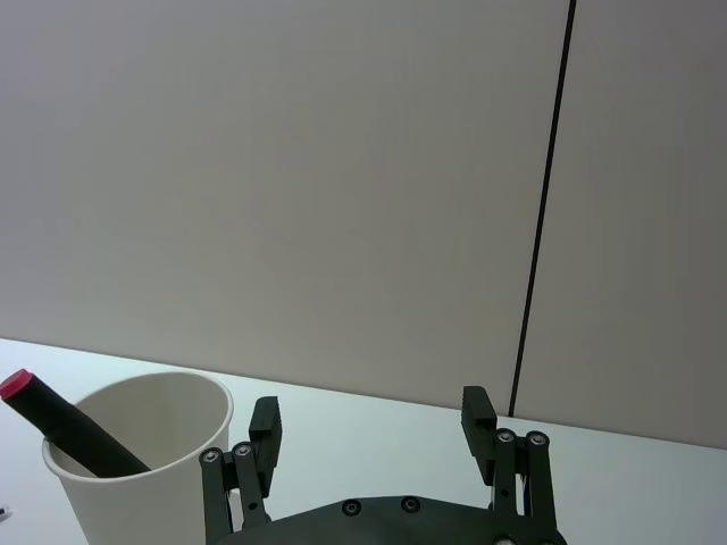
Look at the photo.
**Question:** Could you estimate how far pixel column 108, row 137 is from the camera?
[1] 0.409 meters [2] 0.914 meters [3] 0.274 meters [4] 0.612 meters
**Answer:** 1

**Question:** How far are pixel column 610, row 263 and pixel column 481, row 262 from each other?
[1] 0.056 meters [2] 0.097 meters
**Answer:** 2

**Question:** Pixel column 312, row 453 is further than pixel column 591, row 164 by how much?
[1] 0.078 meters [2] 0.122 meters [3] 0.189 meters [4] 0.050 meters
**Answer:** 4

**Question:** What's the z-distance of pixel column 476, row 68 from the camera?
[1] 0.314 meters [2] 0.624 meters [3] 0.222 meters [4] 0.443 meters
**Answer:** 1

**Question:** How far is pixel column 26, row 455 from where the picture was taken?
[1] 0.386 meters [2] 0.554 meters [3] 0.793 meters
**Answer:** 1

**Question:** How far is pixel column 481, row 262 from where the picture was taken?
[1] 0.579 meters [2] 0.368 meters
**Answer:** 2

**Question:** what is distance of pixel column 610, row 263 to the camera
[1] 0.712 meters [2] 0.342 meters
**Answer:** 2

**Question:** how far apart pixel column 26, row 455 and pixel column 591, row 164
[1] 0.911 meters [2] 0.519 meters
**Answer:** 2

